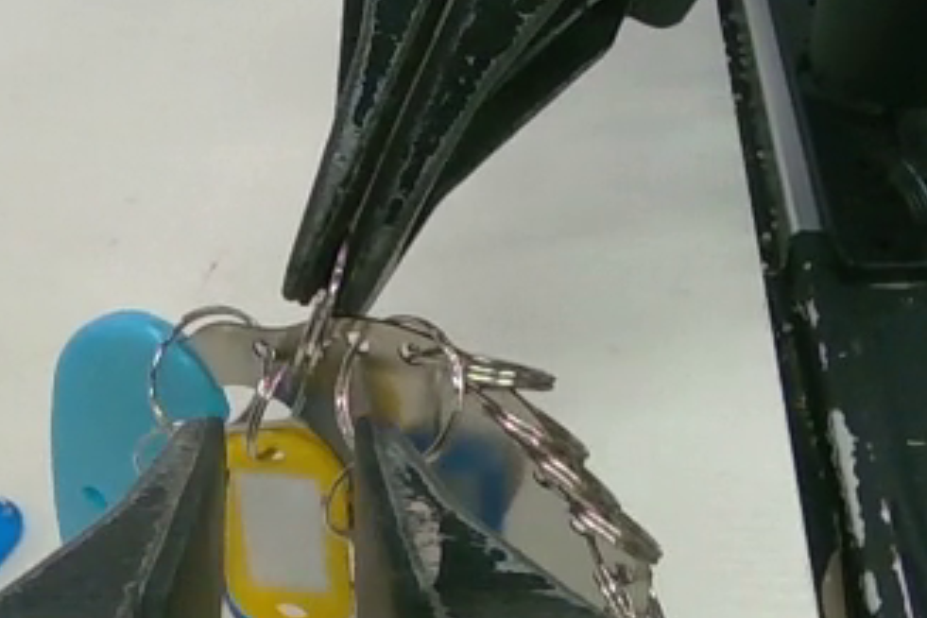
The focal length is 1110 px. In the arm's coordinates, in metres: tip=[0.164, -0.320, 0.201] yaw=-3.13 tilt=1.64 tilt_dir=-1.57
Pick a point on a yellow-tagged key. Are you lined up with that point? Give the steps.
Yellow-tagged key: at (284, 534)
Going straight down, the gripper lands at: (320, 515)
Error right in the picture ≈ -0.006 m
Error up in the picture ≈ 0.000 m
Picture right, in the arm's axes = (cos(yaw), sin(yaw)) = (cos(-3.13), sin(-3.13)) = (-1.000, -0.012)
Picture up, in the arm's axes = (-sin(yaw), cos(yaw)) = (0.012, -1.000)
Move = error right × picture right + error up × picture up = -0.006 × (-1.000, -0.012) + 0.000 × (0.012, -1.000) = (0.006, 0.000) m
New position = tip + move = (0.164, -0.320) + (0.006, 0.000) = (0.170, -0.320) m
Length of the move = √(0.006² + 0.000²) = 0.006 m
Lined up (within 0.02 m)? 0.006 < 0.02, so yes
